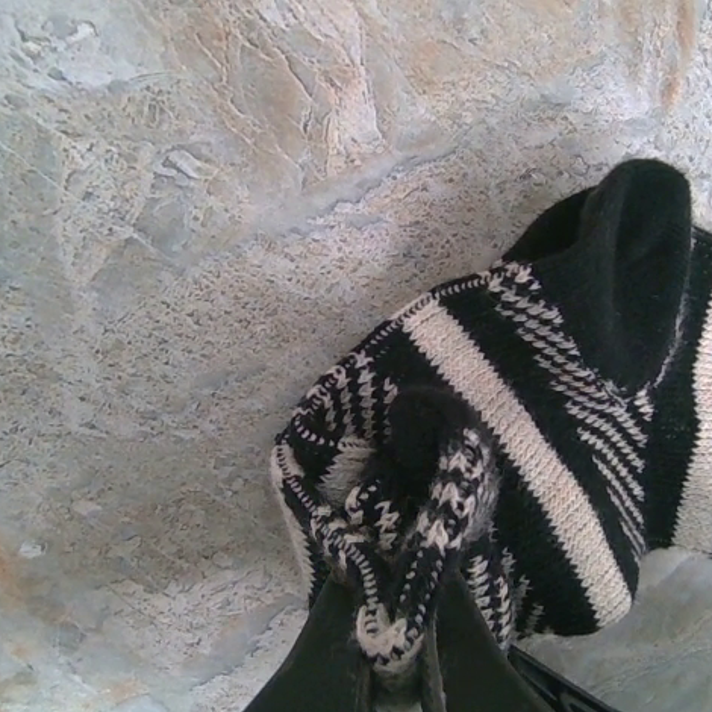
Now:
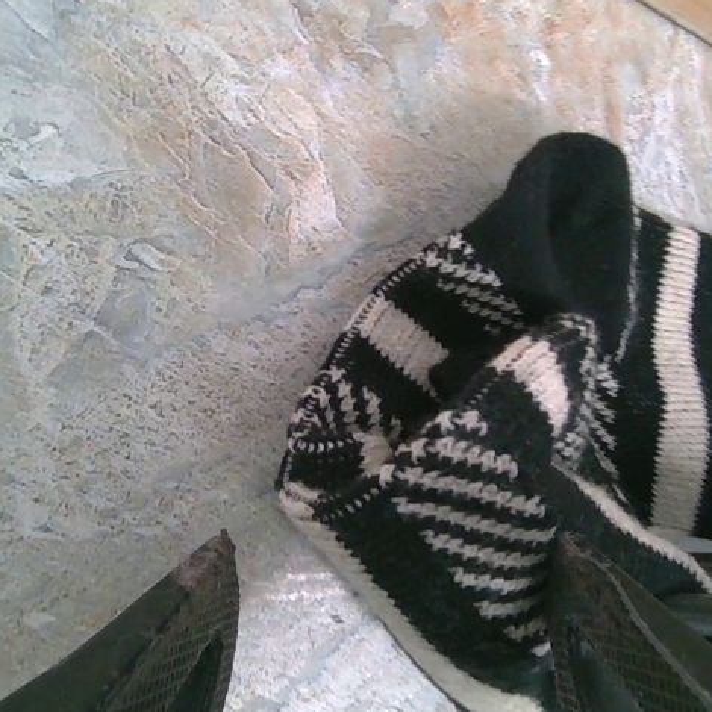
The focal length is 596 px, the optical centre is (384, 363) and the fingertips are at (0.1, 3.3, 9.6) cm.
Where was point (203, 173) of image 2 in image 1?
[241, 78]
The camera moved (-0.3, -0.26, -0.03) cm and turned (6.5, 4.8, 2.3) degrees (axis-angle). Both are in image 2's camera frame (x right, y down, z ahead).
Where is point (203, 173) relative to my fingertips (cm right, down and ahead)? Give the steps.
Match in image 1: (241, 78)
Lens distortion: small
Corrected for the turn = (241, 78) rotated by (-6.5, -4.8, -2.3) degrees = (185, 158)
Shift in x = 185 − 203 = -18 px
Pixels from centre = 185 − 384 = -199 px
Depth = (focal length × move right − pixels from centre × move ahead) ÷ shift = (596 × (-0.3) − (-199) × (-0.03)) ÷ (-18) = (-178.8 − 5.97) ÷ (-18) = -184.77 ÷ (-18) = 10.3 cm
Right of the camera = (x − centre x) × depth ÷ focal length = (203 − 384) × 10.3 ÷ 596 = -3.1 cm
Down from the camera = (y − centre y) × depth ÷ focal length = (173 − 363) × 10.3 ÷ 596 = -3.3 cm
Offset = (right, down, depth) − fingertips = (-3.1, -3.3, 10.3) − (0.1, 3.3, 9.6) = (-3.2, -6.6, 0.7) cm
If I closed now, would that point be between the fingertips? no
